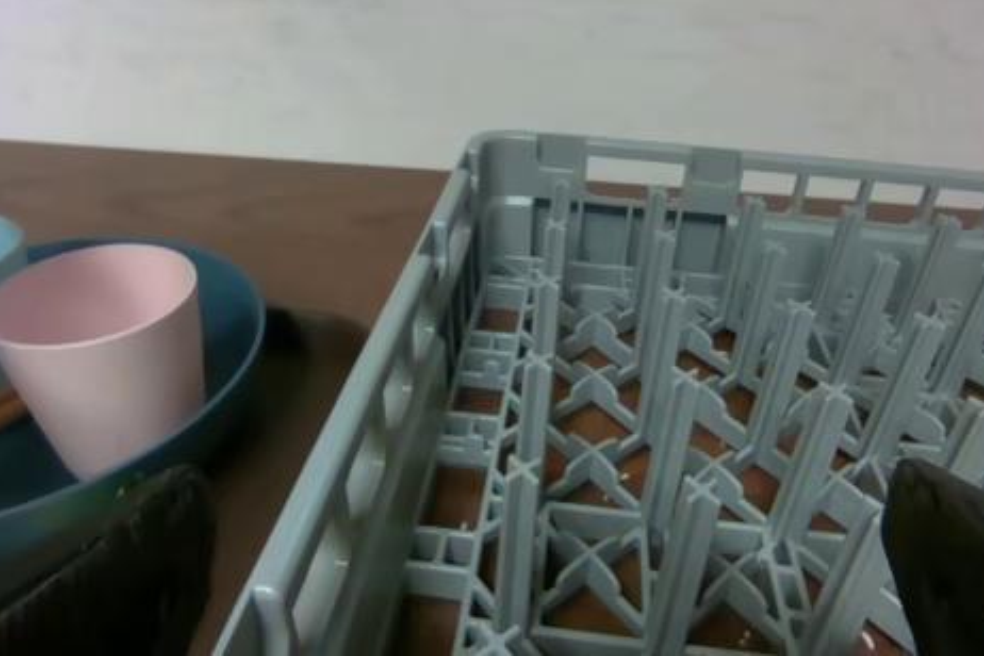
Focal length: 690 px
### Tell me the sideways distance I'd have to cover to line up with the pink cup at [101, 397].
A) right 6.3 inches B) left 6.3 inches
B

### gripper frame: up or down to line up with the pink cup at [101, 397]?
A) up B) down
B

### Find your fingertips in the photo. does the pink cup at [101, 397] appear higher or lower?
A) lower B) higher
B

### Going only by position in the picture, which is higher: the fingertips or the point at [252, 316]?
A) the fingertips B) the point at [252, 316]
B

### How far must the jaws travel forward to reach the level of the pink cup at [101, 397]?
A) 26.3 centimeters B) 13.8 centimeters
B

